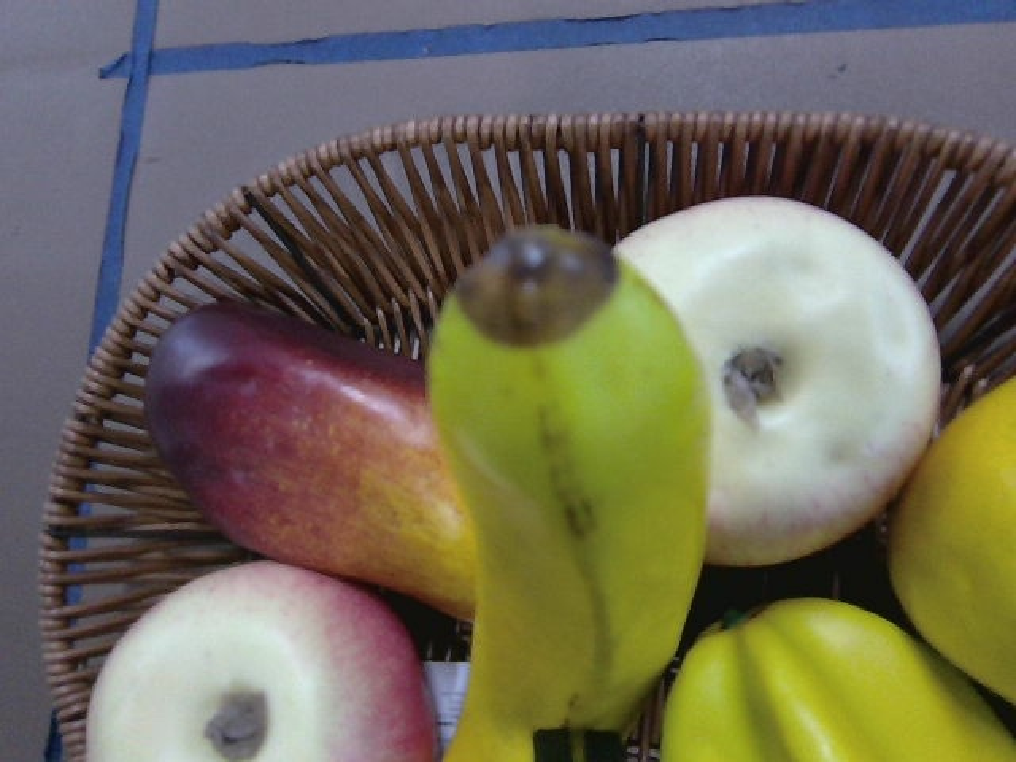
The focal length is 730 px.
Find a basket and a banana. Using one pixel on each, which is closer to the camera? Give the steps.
Basket: at (386, 210), depth: about 20.8 cm
Banana: at (580, 342), depth: about 10.4 cm
Compare the depths: 10.4 < 20.8
Closer to the camera: banana
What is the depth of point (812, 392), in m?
0.133
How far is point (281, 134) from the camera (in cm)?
25.5
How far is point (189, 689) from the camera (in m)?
0.152
